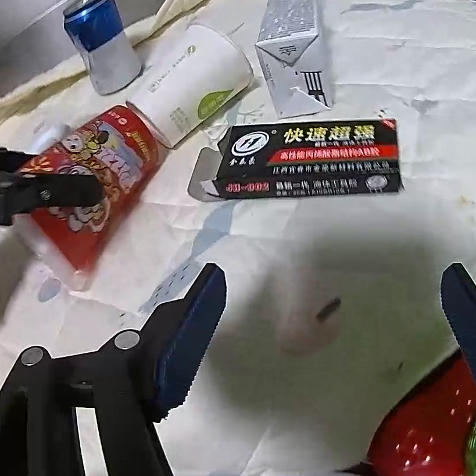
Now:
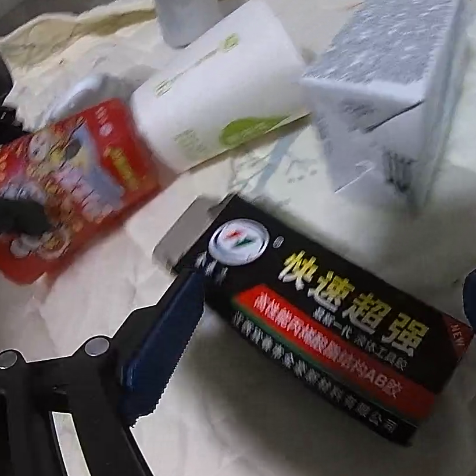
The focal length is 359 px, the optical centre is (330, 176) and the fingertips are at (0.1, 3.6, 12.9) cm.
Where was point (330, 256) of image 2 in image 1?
[305, 124]
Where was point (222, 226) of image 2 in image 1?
[235, 143]
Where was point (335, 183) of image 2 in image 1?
[278, 110]
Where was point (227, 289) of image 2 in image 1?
[260, 163]
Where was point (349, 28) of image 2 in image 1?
[266, 20]
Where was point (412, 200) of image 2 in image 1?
[325, 102]
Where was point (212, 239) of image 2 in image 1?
[233, 151]
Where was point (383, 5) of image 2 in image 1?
[278, 6]
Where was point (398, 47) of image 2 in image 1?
[296, 20]
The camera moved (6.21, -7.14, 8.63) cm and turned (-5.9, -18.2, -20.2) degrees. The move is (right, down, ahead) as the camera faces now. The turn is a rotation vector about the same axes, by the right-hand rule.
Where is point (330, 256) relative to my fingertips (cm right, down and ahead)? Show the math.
Same point in image 1: (305, 124)
Lens distortion: small
Corrected for the turn = (305, 124) rotated by (5.9, 18.2, 20.2) degrees = (447, 98)
Disparity in y = 98 - 256 = -158 px
Pixels from centre = 98 - 176 = -78 px
Depth = (focal length × move down - pixels from centre × move ahead) / disparity = (359 × (-7.14) - (-78) × 8.63) / (-158) = (-2563.26 - (-673.14)) / (-158) = -1890.12 / (-158) = 12.0 cm
Right of the camera = (x - centre x) × depth / focal length = (330 - 330) × 12.0 / 359 = 0.0 cm
Down from the camera = (y - centre y) × depth / focal length = (256 - 176) × 12.0 / 359 = 2.7 cm
Offset = (right, down, depth) - fingertips = (0.0, 2.7, 12.0) - (0.1, 3.6, 12.9) = (-0.1, -0.9, -0.9) cm
Would closing now pinch that exact spot? maybe
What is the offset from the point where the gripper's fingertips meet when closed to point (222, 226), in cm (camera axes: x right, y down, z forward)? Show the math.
Same point in image 1: (235, 143)
Lens distortion: small
Corrected for the turn = (235, 143) rotated by (5.9, 18.2, 20.2) degrees = (372, 96)
Disparity in x = 372 - 222 = 150 px
Pixels from centre = 372 - 330 = 42 px
Depth = (focal length × move right - pixels from centre × move ahead) / disparity = (359 × 6.21 - 42 × 8.63) / 150 = (2229.39 - 362.46) / 150 = 1866.93 / 150 = 12.4 cm
Right of the camera ≈ -3.9 cm
Down from the camera ≈ 1.8 cm
Offset = (right, down, depth) - fingertips = (-3.9, 1.8, 12.4) - (0.1, 3.6, 12.9) = (-4.0, -1.8, -0.5) cm
Would closing now pinch that exact spot? no
